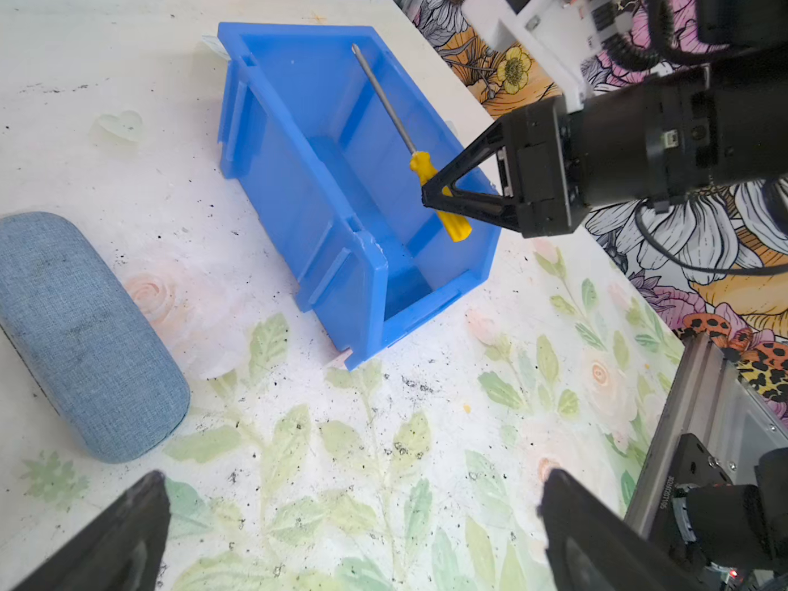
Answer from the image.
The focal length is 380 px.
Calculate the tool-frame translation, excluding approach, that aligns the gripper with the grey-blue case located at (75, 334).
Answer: 156 millimeters left / 34 millimeters down
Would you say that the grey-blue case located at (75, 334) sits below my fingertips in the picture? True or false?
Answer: False
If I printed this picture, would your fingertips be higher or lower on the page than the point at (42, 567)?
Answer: Higher
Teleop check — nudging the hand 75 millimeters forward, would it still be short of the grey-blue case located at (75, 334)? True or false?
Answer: True
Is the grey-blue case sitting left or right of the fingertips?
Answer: Left
